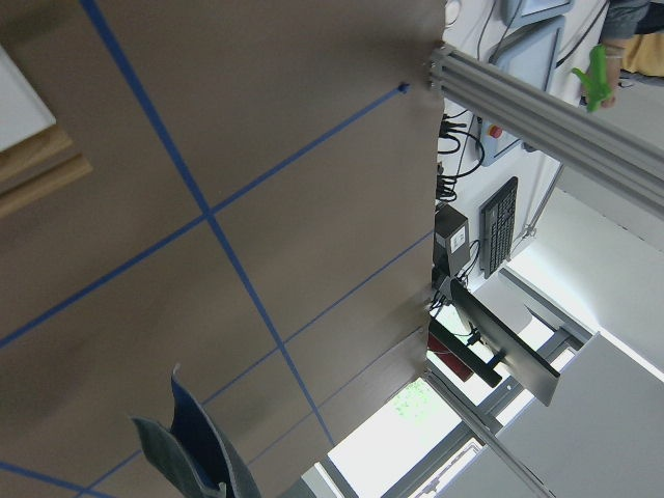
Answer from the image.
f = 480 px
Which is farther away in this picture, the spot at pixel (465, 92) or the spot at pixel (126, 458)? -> the spot at pixel (126, 458)
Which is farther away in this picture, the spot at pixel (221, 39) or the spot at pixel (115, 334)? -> the spot at pixel (115, 334)
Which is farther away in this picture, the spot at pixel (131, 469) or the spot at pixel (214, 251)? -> the spot at pixel (131, 469)
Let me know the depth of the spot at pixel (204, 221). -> 593 mm
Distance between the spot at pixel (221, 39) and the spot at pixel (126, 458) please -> 692 mm
